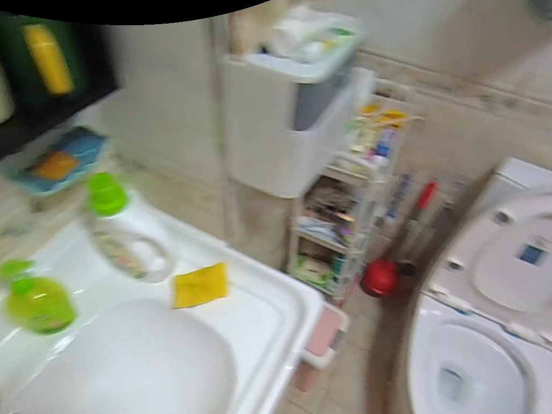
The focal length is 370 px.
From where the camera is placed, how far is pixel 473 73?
889 millimetres

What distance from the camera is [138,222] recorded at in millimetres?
629

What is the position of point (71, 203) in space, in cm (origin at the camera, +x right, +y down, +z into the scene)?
(-37.8, -0.6, 67.8)

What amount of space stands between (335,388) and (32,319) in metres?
1.038

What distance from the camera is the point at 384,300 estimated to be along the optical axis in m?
1.477

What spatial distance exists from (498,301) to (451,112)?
1.798 feet

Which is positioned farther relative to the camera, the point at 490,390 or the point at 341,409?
the point at 341,409

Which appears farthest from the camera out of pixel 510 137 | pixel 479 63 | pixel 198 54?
pixel 510 137

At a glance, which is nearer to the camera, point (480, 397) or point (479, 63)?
point (479, 63)

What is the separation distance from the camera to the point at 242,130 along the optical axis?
53.3 cm

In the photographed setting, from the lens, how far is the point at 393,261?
56.61 inches

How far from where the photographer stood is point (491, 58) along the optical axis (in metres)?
0.848

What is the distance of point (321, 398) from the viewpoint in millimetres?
1270

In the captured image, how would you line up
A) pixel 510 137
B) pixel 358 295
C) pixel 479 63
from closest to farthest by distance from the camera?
pixel 479 63, pixel 510 137, pixel 358 295

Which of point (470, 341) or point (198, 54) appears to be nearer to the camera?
point (198, 54)

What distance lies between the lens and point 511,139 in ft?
3.189

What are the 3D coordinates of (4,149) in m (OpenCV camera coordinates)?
(-0.314, -0.067, 0.424)

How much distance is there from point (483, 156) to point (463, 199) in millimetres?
152

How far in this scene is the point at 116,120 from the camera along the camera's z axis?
2.096 feet

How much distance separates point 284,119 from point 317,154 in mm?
114

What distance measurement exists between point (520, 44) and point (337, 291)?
2.751 ft

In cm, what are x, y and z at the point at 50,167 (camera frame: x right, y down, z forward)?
(-36.7, -6.5, 59.6)

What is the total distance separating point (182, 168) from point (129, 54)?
191mm
